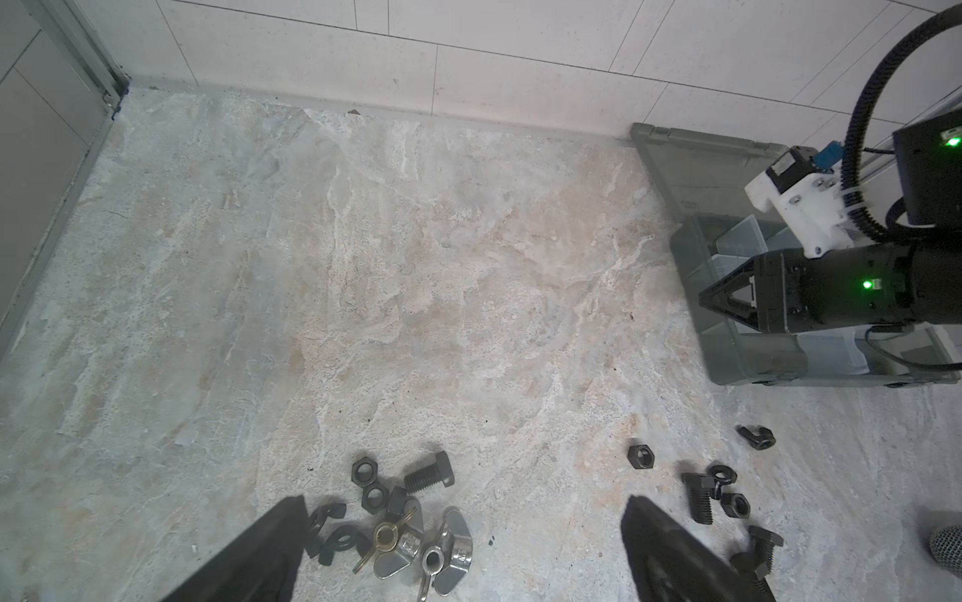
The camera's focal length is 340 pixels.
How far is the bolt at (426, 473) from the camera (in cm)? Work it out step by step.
Real size ≈ 4.1 cm
Edges: (404, 479), (451, 467)
Size in pixels = √((451 − 404)² + (479 − 467)²) = 49 px
Depth = focal length × real size ÷ size in pixels = 340 × 4.1 ÷ 49 = 28.4 cm
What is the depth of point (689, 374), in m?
0.38
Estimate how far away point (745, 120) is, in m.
0.54
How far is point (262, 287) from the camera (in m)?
0.34
